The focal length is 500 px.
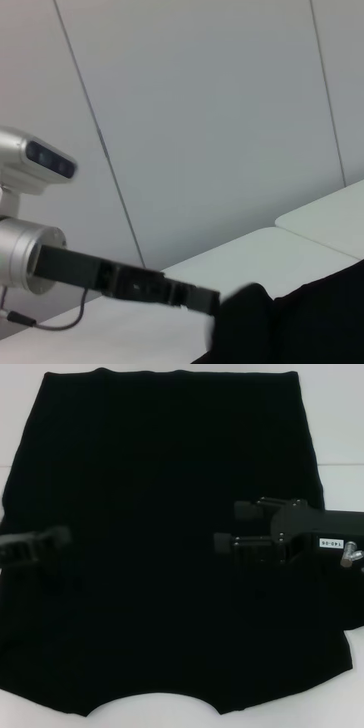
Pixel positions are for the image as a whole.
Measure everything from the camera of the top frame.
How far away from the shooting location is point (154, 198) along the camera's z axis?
79.4 centimetres

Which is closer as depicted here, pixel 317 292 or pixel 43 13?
pixel 317 292

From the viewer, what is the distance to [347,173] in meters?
0.90

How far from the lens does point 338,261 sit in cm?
61.5

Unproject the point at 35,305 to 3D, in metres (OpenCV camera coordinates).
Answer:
(-0.217, 0.184, 0.765)

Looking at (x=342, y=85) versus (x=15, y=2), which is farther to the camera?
(x=342, y=85)

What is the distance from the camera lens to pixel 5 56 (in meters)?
0.69

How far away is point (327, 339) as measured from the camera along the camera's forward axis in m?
0.47

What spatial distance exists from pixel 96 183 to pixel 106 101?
12.1 cm

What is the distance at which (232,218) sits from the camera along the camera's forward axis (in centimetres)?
84.5

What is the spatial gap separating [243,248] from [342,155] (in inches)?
11.30

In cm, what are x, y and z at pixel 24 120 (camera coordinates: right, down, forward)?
(-21.5, -8.4, 71.1)

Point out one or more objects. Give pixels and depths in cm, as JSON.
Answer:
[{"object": "grey panelled wall", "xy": [214, 96], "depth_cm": 79.1}]

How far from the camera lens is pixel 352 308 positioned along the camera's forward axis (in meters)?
0.50

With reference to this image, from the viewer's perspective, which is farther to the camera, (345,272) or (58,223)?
(58,223)

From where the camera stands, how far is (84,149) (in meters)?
0.74

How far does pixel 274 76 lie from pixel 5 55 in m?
0.40

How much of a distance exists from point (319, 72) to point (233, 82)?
0.513 ft
